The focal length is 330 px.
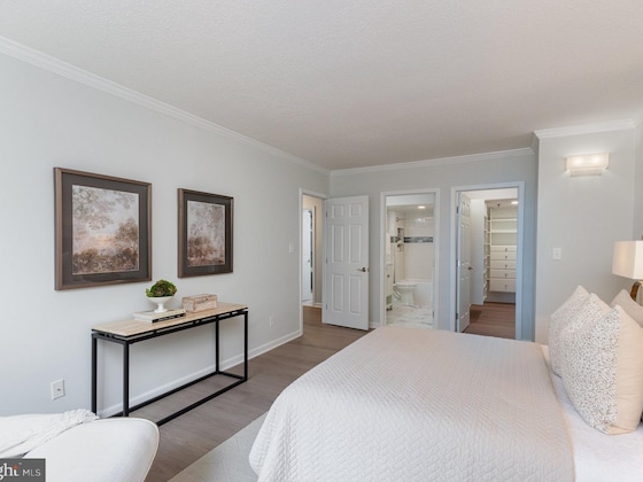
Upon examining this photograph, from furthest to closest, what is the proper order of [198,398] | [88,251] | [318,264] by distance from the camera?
[318,264] > [198,398] > [88,251]

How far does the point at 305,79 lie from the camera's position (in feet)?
7.79

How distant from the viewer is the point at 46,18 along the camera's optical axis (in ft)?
5.90

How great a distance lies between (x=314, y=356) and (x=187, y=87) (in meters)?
2.99

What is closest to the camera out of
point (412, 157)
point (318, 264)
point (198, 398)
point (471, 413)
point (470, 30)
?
point (471, 413)

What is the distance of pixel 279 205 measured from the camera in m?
4.28

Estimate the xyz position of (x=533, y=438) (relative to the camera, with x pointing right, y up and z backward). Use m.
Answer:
(0.77, -0.72, -1.17)

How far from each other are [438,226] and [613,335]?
11.2ft

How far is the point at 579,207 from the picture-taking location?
126 inches

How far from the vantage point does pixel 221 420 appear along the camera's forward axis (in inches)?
98.4

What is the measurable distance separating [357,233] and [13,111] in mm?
3921

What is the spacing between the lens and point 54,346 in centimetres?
225

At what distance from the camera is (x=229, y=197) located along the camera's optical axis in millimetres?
3482

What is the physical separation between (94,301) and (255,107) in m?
1.96

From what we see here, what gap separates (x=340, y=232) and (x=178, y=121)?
2892mm

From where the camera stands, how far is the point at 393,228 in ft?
24.5

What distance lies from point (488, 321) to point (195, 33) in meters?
5.72

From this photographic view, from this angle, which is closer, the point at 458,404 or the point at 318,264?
the point at 458,404

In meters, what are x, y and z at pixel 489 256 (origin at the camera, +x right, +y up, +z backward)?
(3.92, -0.36, -7.54)

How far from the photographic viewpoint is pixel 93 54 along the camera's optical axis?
2130 mm

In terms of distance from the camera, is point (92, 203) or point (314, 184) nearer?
point (92, 203)

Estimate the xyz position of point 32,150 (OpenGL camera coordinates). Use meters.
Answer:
(-1.81, 0.57, -2.16)

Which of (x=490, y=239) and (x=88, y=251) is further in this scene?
(x=490, y=239)
